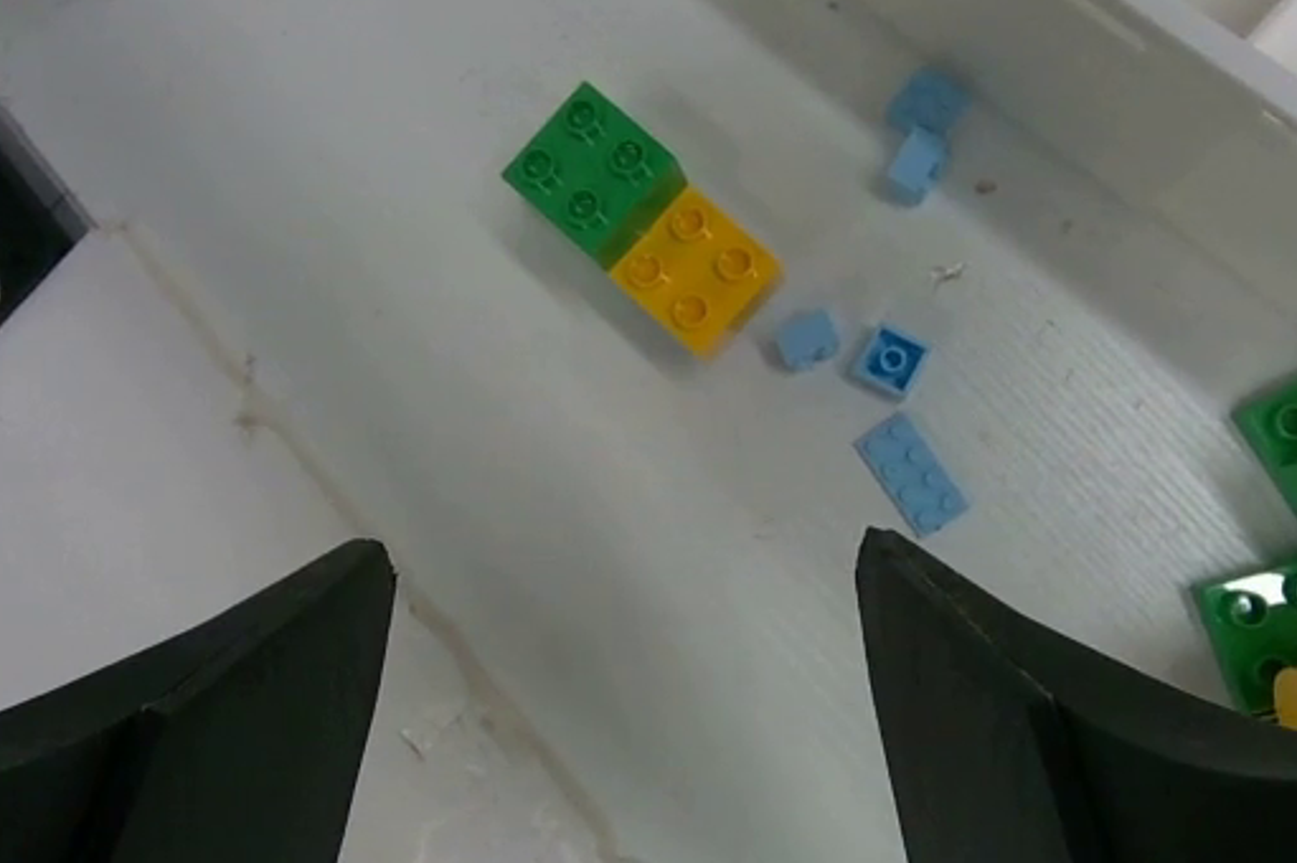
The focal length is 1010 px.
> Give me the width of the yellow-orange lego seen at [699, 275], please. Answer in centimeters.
3.3 centimeters
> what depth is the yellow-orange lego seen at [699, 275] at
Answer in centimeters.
25.1 centimeters
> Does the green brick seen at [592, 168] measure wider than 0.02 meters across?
yep
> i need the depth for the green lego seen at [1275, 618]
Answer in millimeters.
246 millimeters
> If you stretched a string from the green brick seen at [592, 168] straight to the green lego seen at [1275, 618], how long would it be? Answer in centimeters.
20.1 centimeters
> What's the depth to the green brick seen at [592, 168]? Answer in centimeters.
24.0 centimeters
